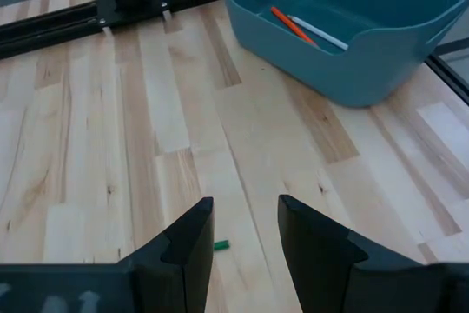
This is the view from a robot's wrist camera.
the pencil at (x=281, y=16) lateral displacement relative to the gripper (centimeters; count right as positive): +9
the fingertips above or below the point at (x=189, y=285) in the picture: above
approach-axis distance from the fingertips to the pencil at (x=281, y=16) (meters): 0.39
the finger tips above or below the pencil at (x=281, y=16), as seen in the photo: below
